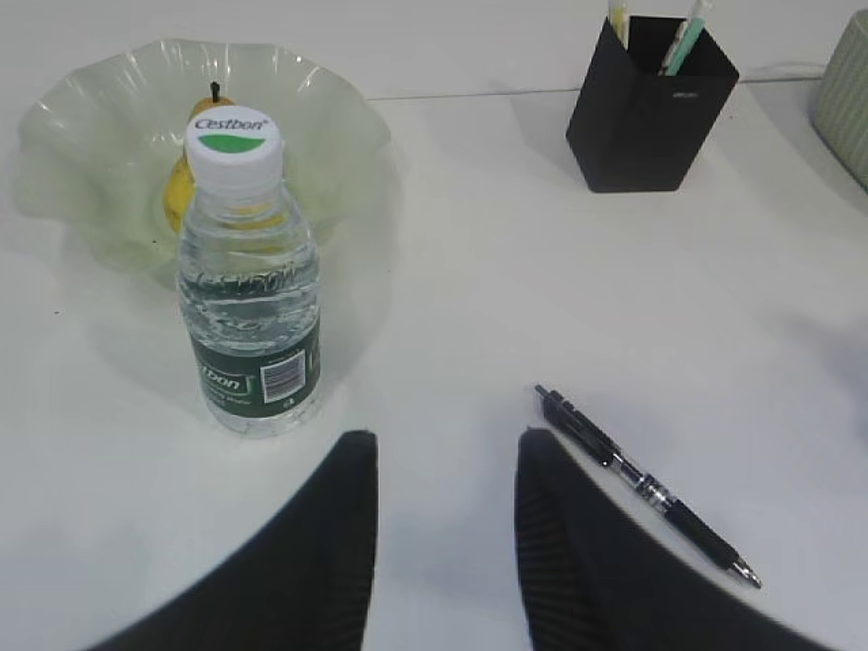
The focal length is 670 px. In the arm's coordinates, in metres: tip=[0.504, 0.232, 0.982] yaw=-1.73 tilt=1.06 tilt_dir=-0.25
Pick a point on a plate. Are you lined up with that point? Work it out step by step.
Plate: at (339, 115)
Going straight down, the gripper lands: below the image
Error right in the image ≈ -0.043 m
Error up in the image ≈ 0.338 m
Image right, in the arm's axes = (cos(yaw), sin(yaw)) = (cos(-1.73), sin(-1.73)) = (-0.159, -0.987)
Image up, in the arm's axes = (-sin(yaw), cos(yaw)) = (0.987, -0.159)
Move = error right × image right + error up × image up = -0.043 × (-0.159, -0.987) + 0.338 × (0.987, -0.159) = (0.340, -0.011) m
Goal = tip + move = (0.504, 0.232) + (0.340, -0.011) = (0.844, 0.221) m
Length of the move = √(0.340² + (-0.011)²) = 0.340 m
Lined up (within 0.02 m)? 0.340 ≥ 0.02, so no
